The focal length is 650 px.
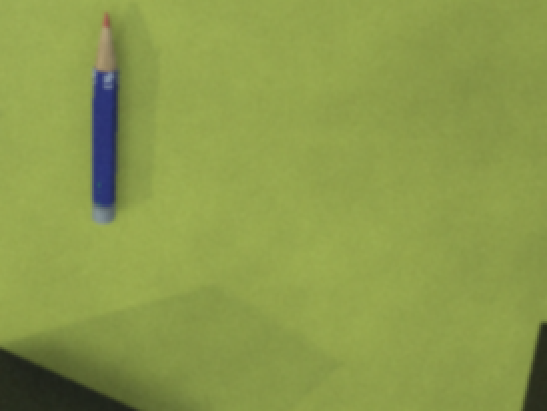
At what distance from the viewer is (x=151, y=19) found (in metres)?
0.235

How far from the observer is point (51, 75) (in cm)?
23.6

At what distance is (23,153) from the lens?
0.250 meters

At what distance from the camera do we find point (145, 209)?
0.279 metres

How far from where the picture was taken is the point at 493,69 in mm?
288

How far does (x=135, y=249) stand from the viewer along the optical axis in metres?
0.288

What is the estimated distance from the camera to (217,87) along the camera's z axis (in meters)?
0.256

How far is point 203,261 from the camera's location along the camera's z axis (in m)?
0.302

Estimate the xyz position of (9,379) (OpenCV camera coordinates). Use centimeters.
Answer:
(-11.4, 7.5, 28.7)

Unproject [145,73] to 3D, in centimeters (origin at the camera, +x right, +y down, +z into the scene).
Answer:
(-4.9, -5.0, 24.5)
